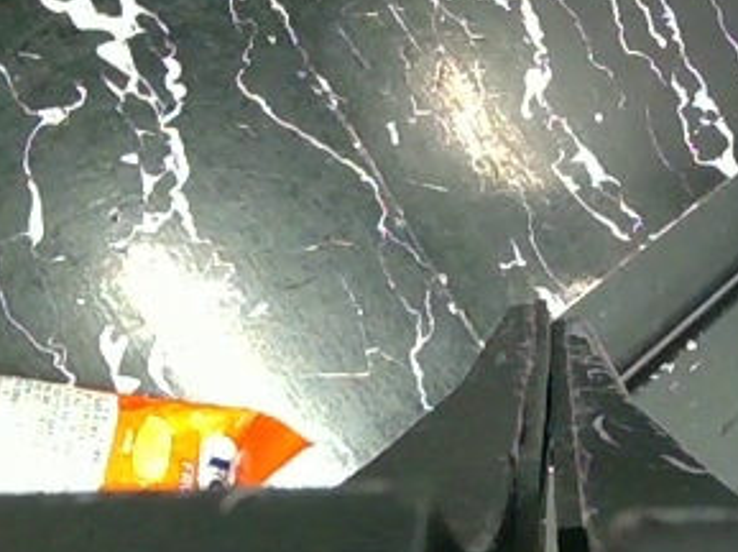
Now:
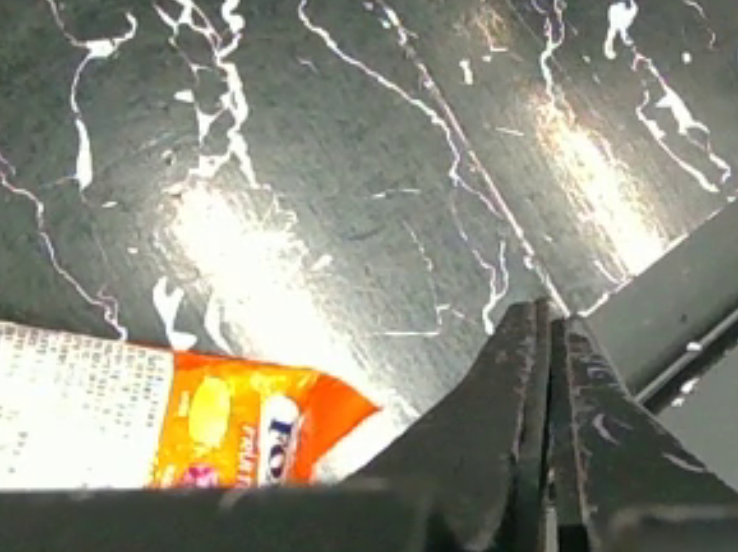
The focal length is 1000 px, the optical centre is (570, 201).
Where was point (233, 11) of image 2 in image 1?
[176, 80]
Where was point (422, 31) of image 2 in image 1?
[351, 97]
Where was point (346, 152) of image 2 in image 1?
[280, 208]
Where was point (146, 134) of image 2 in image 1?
[94, 193]
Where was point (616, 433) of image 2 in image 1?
on the gripper
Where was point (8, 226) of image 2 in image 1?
out of view
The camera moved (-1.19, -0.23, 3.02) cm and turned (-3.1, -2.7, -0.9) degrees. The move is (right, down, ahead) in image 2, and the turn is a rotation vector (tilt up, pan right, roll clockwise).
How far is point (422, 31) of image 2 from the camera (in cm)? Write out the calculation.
In image 1: (351, 97)
Lens distortion: small
Corrected for the turn = (351, 97) rotated by (3.1, 2.7, 0.9) degrees = (401, 40)
Disparity in x = 401 − 422 = -21 px
Pixels from centre = 401 − 570 = -169 px
Depth = (focal length × move right − pixels from centre × move ahead) / disparity = (1000 × (-1.19) − (-169) × 3.02) / (-21) = (-1190 − (-510.38)) / (-21) = -679.62 / (-21) = 32.4 cm
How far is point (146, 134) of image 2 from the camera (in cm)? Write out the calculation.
In image 1: (94, 193)
Lens distortion: small
Corrected for the turn = (94, 193) rotated by (3.1, 2.7, 0.9) degrees = (150, 133)
Disparity in x = 150 − 146 = 4 px, too small to triangulate
Estimated depth ≈ 27.9 cm
